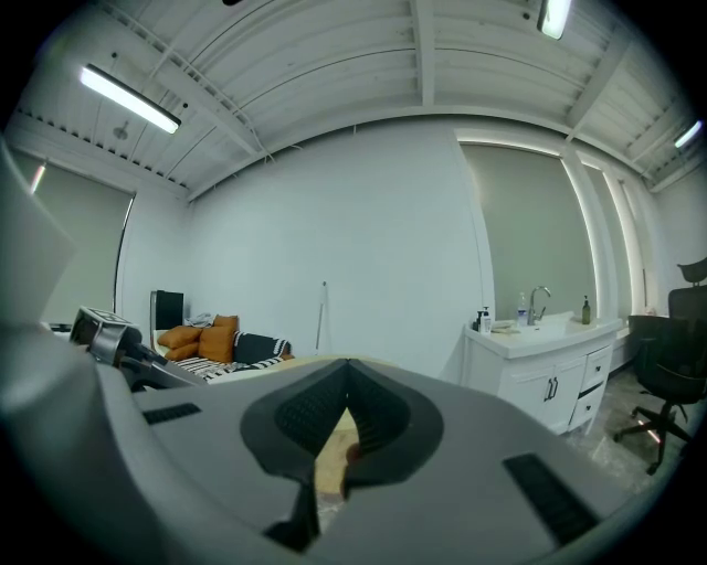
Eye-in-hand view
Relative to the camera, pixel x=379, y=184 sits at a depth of 121 cm.
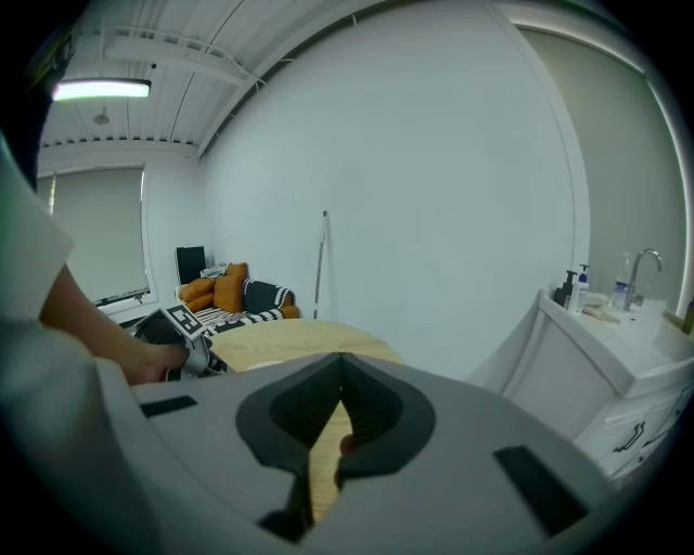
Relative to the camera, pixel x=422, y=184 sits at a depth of 57 cm.
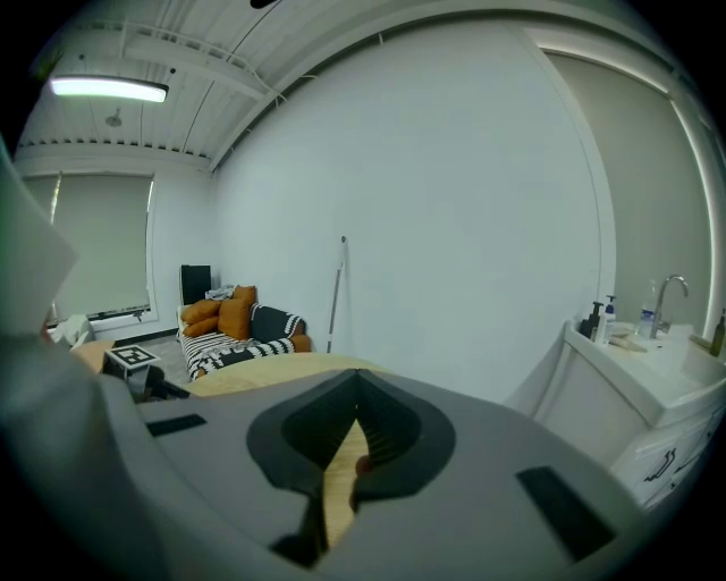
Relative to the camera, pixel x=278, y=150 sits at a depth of 110 cm.
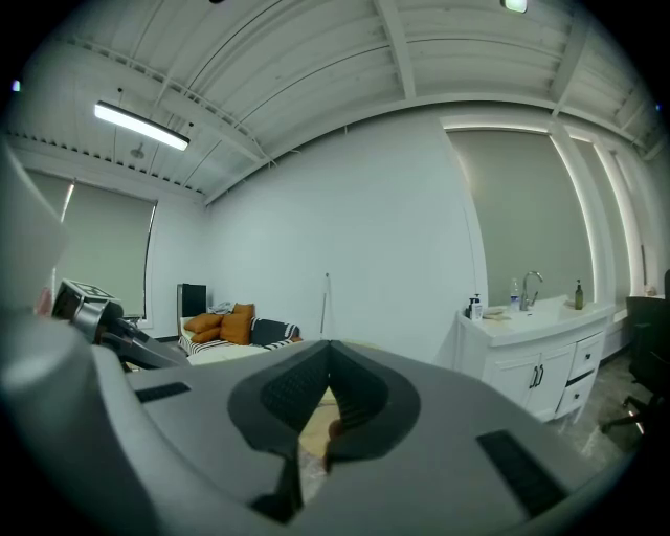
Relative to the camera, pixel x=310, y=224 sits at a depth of 147 cm.
